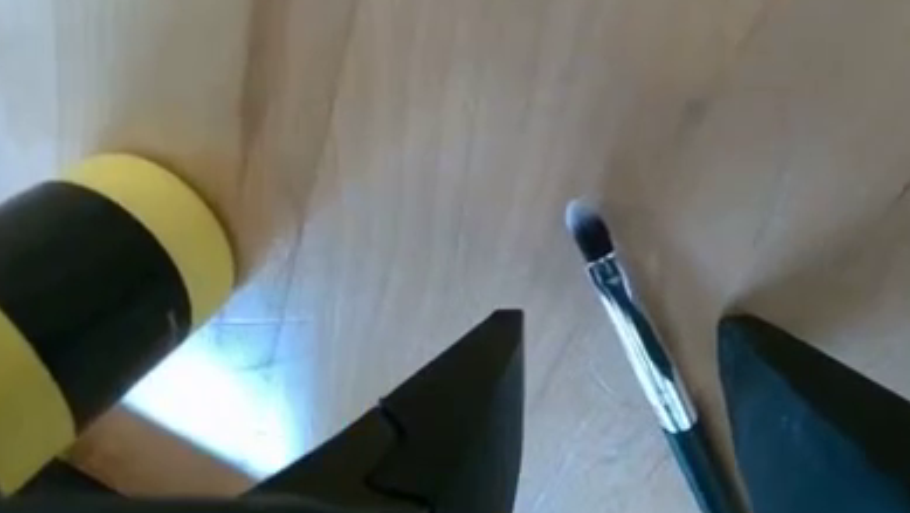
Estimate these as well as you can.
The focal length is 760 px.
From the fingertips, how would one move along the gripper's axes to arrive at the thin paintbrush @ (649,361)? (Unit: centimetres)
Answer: 0.2 cm right / 0.4 cm down / 0.1 cm forward.
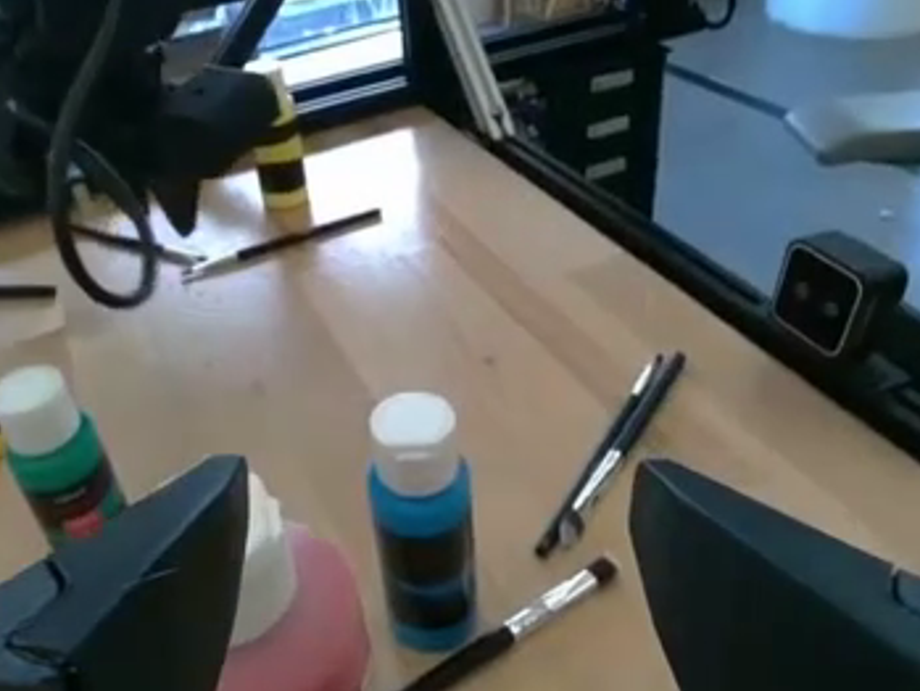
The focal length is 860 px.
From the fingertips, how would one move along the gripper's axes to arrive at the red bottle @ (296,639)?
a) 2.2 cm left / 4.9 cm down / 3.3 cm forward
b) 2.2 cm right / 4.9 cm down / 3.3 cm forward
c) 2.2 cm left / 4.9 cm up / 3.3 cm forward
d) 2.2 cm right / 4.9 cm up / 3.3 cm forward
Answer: a
